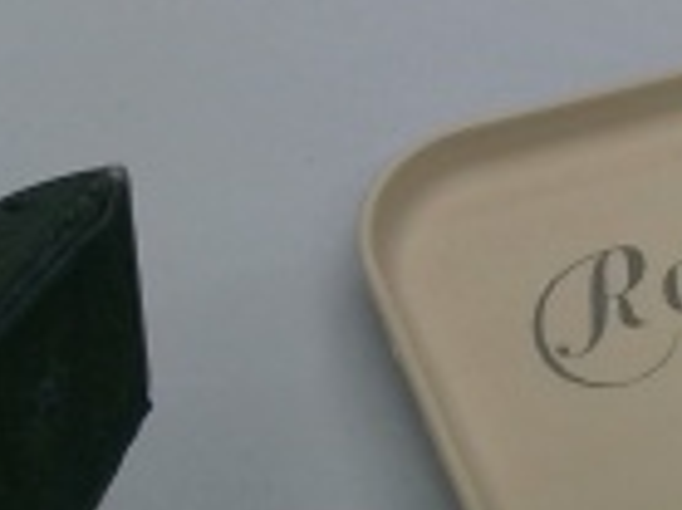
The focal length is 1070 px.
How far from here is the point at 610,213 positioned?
234 millimetres

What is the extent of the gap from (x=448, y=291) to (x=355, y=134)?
2.12 inches

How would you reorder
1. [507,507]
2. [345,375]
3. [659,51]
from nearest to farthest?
[507,507] < [345,375] < [659,51]

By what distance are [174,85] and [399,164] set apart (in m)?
0.07

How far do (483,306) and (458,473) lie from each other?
1.69 inches

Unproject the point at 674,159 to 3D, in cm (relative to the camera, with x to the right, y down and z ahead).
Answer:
(7.9, -2.2, 24.3)

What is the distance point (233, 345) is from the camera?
0.719 feet

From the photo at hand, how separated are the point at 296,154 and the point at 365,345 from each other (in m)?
0.06

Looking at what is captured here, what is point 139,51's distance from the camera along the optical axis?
28.2 cm

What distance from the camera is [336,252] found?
0.23 meters

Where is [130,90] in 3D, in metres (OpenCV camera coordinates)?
(-0.052, -0.042, 0.272)

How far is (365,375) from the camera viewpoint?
213mm

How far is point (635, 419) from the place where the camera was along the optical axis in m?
0.20

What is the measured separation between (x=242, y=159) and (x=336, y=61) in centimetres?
4.2

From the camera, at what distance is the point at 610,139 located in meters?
0.25

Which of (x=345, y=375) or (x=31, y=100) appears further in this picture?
(x=31, y=100)

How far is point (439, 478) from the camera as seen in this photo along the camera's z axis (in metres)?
0.20

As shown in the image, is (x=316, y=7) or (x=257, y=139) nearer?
(x=257, y=139)

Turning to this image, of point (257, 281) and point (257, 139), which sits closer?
point (257, 281)

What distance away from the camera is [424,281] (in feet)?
0.74

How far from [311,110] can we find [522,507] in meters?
0.12

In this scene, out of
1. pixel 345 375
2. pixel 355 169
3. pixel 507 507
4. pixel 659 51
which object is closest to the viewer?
pixel 507 507

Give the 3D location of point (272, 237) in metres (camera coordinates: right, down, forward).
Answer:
(-0.014, -0.004, 0.237)
